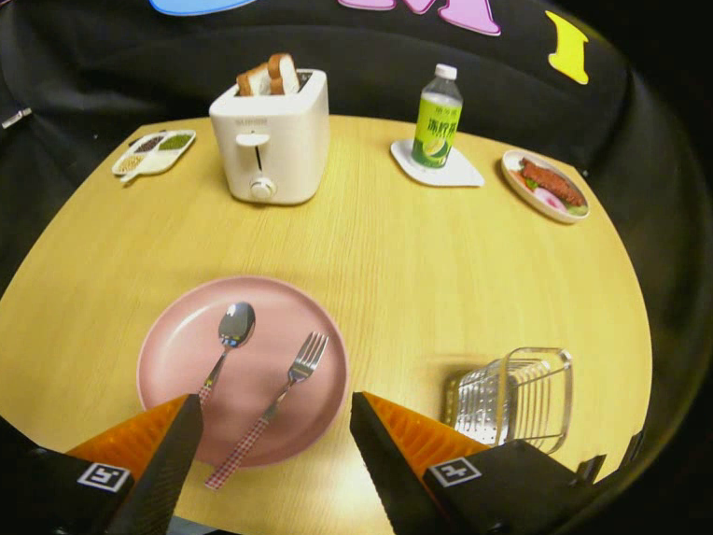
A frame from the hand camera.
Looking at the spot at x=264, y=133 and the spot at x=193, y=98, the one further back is the spot at x=193, y=98.
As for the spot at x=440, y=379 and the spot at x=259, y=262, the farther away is the spot at x=259, y=262.
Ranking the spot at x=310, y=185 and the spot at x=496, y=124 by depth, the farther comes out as the spot at x=496, y=124.
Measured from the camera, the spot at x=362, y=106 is 0.611 m away.
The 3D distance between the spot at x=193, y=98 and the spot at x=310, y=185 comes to 0.526 m.
